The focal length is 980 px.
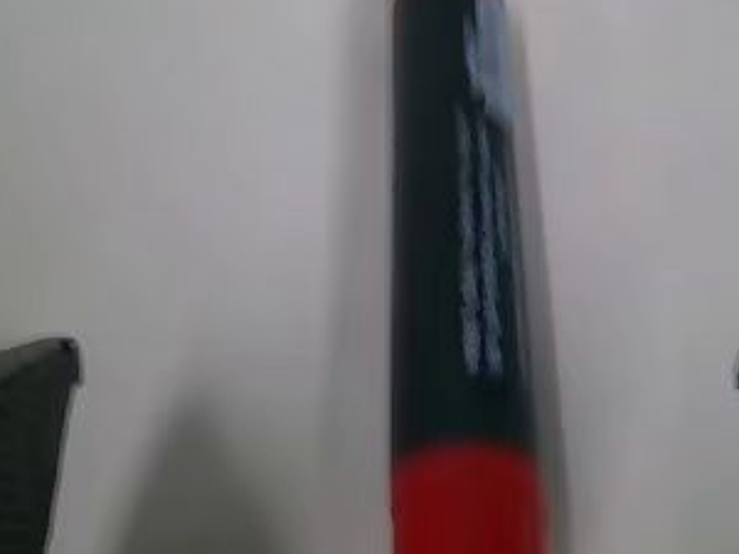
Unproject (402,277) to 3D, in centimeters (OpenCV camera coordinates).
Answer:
(0.4, 0.0, 13.6)

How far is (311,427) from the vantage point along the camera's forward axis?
0.426ft

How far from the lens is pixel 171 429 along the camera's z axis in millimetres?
126

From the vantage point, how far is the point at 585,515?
0.124 meters

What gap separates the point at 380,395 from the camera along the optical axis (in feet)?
0.440

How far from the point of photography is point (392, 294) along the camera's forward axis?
13.7cm

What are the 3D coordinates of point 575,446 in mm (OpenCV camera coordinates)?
(27, 23, 130)

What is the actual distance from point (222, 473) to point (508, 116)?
0.234ft

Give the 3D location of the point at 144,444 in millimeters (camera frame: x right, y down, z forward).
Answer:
(-29, 22, 124)

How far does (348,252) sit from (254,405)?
0.030m

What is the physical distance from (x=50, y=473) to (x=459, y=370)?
0.054m

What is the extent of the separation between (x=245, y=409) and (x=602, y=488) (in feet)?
0.157

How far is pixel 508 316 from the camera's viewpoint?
12.9 centimetres

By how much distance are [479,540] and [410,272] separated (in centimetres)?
4.0

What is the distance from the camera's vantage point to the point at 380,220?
152mm

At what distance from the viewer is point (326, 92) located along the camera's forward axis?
0.167 meters

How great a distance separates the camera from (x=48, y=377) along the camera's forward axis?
8.8cm
